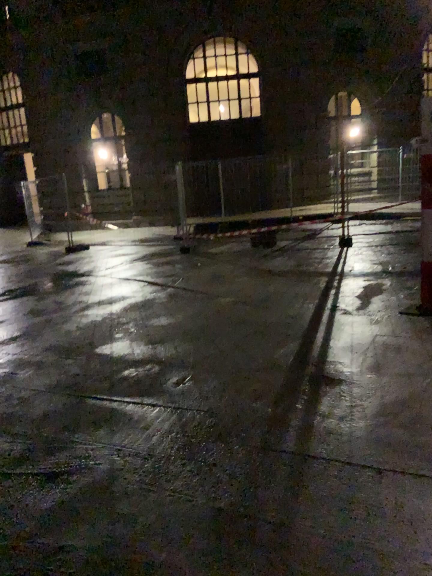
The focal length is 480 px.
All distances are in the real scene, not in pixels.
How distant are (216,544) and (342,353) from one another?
7.24 ft

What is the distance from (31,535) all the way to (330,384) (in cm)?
203

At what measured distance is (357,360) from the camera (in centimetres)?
363

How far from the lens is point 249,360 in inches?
149

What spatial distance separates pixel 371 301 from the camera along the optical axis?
4941 millimetres

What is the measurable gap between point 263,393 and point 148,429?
0.83 m

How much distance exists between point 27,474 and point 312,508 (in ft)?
4.63

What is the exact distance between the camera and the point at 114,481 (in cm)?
231

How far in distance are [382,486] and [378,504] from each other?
0.13 m

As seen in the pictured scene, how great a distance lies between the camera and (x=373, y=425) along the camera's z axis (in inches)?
105

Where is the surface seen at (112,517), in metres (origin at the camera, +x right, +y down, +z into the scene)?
(-0.44, 1.01, 2.06)

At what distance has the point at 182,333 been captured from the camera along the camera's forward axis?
4590 millimetres

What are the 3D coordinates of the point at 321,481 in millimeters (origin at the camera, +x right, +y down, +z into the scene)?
(489, 915, 2197)

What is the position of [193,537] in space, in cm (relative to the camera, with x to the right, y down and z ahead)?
(-8, 101, 189)

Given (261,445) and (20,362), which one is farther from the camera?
(20,362)

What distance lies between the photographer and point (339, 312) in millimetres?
4730

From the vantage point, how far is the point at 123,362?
3871 mm

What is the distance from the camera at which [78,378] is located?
142 inches

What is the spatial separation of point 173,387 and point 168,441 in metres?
0.73
